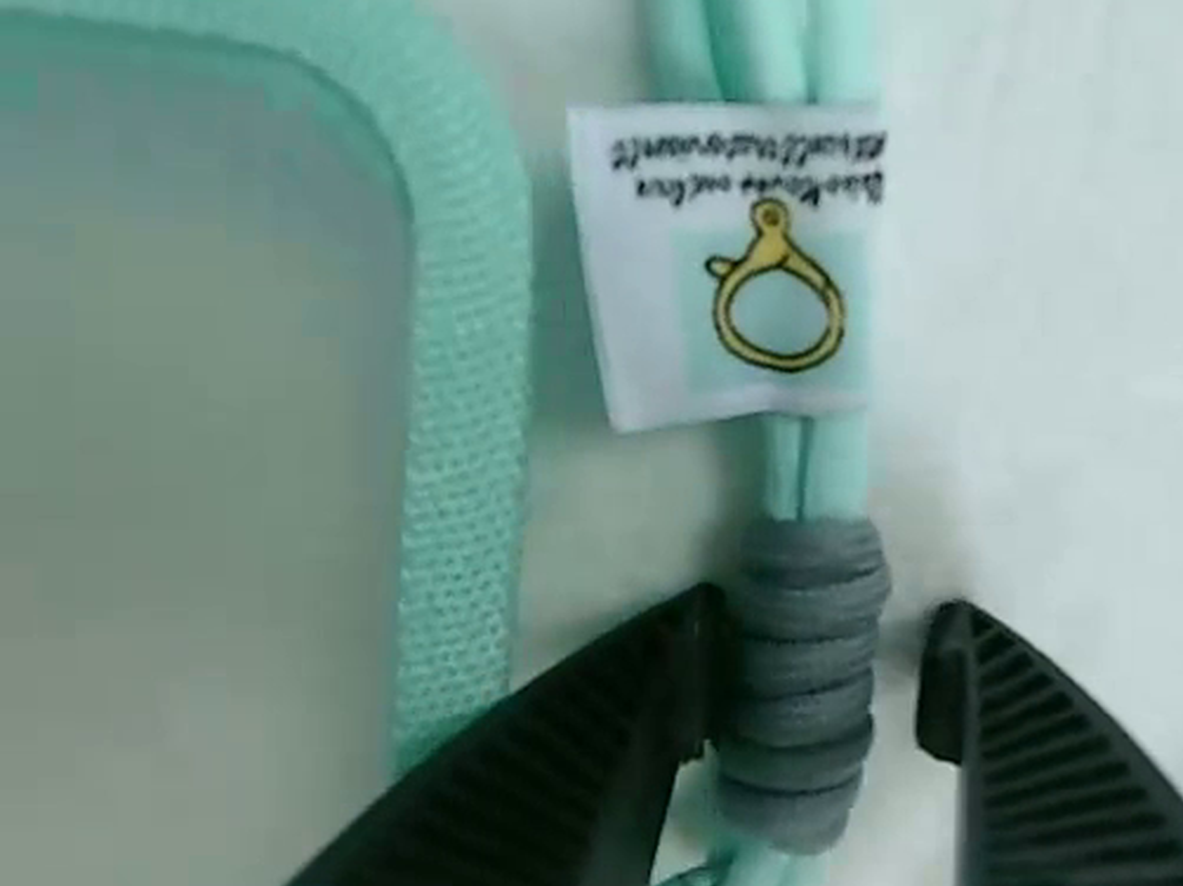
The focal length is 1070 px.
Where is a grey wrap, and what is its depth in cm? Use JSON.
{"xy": [809, 592], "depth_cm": 11.7}
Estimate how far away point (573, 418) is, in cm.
12.7
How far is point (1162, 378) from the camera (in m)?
0.129
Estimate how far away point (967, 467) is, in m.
0.131
